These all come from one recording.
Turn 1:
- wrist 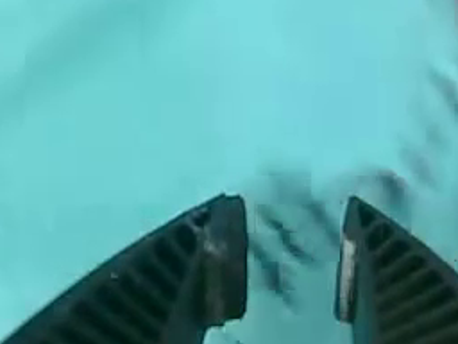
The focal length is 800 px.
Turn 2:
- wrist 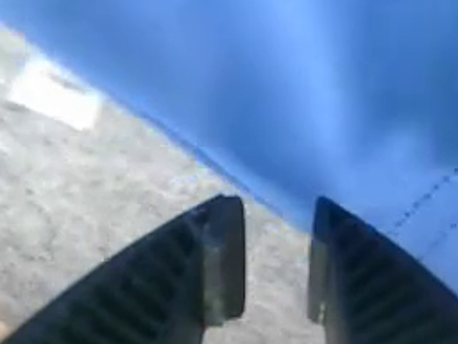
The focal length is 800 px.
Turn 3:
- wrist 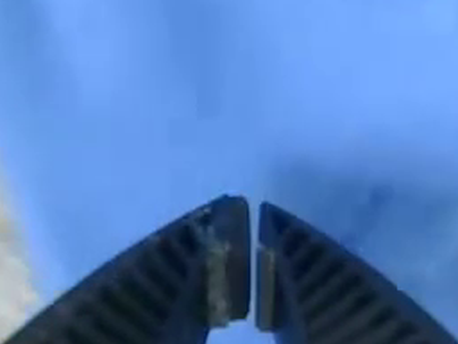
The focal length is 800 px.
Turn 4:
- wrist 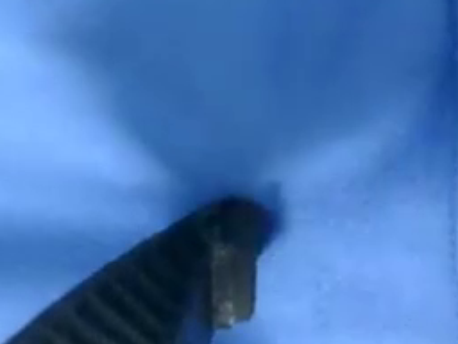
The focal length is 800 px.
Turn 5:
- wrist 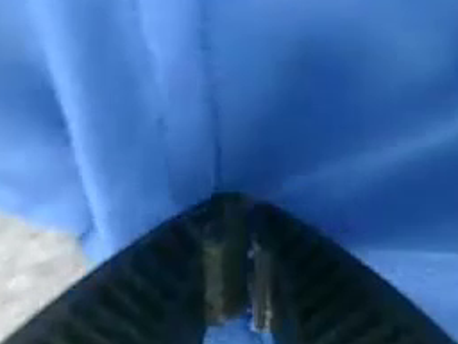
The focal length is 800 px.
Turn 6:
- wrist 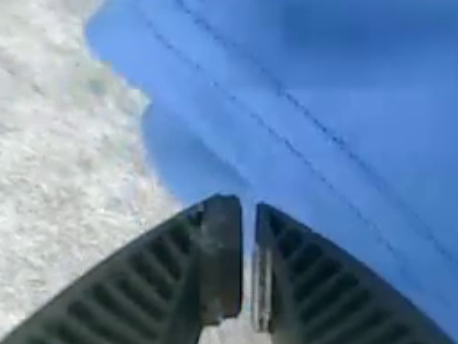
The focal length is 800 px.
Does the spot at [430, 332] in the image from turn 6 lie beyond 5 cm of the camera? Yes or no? yes
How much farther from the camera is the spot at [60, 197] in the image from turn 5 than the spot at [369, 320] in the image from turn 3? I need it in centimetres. 2.7 cm
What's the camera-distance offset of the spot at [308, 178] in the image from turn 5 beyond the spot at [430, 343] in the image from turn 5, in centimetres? 2.8 cm
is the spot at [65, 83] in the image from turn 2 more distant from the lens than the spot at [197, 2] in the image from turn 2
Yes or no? yes
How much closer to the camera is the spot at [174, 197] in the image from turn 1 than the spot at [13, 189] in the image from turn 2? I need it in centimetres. 3.3 cm
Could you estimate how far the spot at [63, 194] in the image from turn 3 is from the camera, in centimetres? 14.4 cm
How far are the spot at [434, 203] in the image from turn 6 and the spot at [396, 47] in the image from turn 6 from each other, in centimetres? 3.2 cm
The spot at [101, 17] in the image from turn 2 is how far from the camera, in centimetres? 15.5 cm
